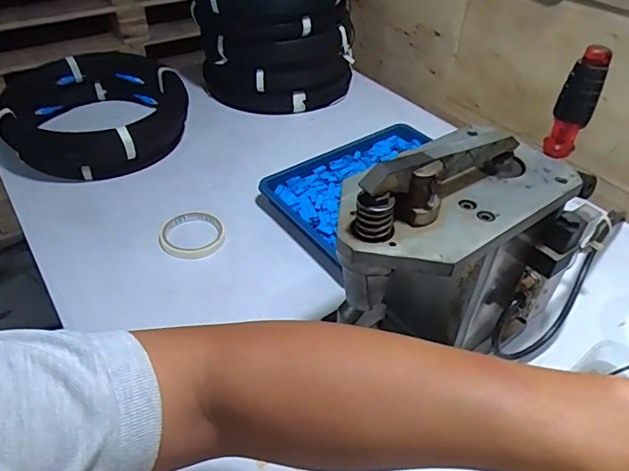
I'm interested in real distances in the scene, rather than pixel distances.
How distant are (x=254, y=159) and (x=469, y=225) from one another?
503 mm

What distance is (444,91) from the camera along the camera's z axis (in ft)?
3.514

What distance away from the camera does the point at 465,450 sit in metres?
0.249

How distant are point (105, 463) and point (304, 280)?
0.436 m

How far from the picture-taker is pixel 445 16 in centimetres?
103.7

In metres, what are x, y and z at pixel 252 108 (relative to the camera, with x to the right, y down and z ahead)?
(-0.122, -0.250, 0.953)

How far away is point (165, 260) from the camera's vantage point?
665 mm

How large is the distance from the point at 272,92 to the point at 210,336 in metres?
0.709

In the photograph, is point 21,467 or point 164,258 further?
point 164,258

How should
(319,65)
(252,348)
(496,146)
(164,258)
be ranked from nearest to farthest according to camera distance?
1. (252,348)
2. (496,146)
3. (164,258)
4. (319,65)

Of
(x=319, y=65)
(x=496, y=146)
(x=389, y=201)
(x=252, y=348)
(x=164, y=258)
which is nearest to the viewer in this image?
(x=252, y=348)

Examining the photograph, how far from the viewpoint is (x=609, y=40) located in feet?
2.484

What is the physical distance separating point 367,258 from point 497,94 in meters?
0.754

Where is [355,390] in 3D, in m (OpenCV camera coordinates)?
(0.023, 0.084, 0.265)

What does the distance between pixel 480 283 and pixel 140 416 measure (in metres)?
0.322

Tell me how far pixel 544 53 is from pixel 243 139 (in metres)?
0.560

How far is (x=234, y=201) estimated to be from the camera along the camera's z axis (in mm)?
781

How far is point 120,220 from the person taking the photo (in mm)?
716

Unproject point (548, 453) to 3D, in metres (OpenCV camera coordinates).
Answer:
(0.110, 0.103, 0.229)

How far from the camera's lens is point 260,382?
0.276 meters

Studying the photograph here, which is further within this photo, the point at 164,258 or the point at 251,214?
the point at 251,214

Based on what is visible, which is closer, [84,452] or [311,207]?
[84,452]

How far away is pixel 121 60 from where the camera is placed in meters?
0.870
